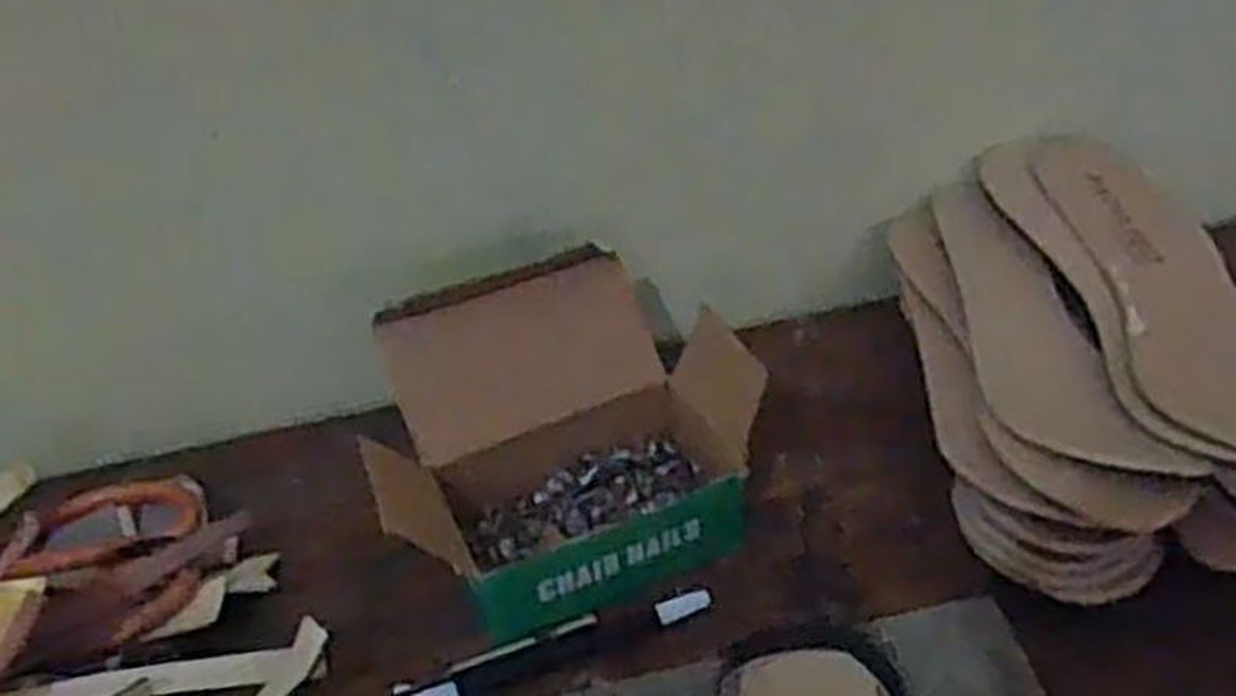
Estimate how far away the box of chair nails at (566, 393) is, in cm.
53.5
